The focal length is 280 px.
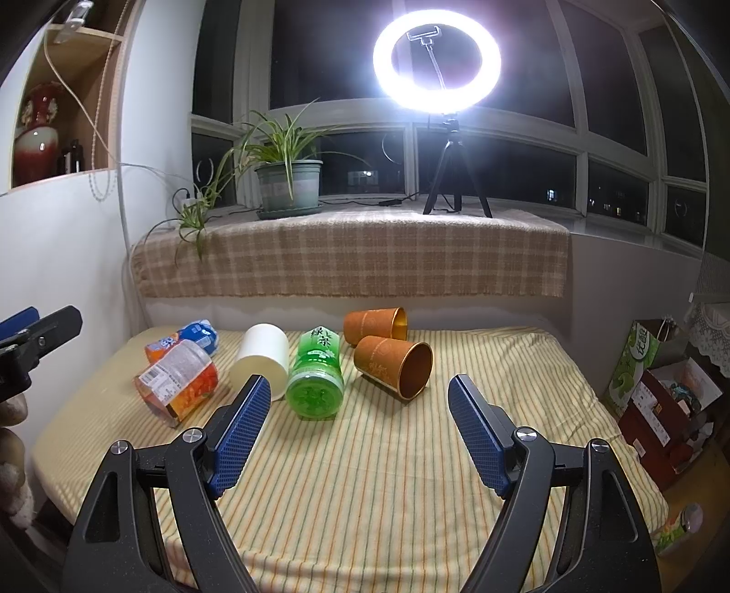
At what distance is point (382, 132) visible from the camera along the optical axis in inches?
40.52

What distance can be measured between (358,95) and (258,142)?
1.579 ft

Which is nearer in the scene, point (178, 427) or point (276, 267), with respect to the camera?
point (178, 427)

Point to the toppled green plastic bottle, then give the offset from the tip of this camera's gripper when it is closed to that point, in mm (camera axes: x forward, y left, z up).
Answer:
[317, 371], offset (157, 46, -35)

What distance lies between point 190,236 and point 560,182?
1.49 metres

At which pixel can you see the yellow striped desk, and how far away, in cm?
[388,480], 22.3 cm

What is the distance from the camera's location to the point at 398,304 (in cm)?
48.5

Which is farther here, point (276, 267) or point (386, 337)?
point (276, 267)

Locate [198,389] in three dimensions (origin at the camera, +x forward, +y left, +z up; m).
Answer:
(0.293, 0.199, -0.107)

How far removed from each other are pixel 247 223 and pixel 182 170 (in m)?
0.42

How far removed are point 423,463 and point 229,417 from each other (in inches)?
8.72

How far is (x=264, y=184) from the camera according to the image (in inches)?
20.53

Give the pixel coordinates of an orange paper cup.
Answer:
(395, 366)

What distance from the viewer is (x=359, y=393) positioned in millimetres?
343

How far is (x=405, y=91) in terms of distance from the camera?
431 millimetres

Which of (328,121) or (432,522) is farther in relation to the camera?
(328,121)

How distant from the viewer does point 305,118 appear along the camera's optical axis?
978 mm

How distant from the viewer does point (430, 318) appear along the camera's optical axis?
491 mm

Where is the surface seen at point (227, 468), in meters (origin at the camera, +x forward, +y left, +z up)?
(0.068, 0.041, -0.051)

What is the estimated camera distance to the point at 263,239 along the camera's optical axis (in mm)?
461
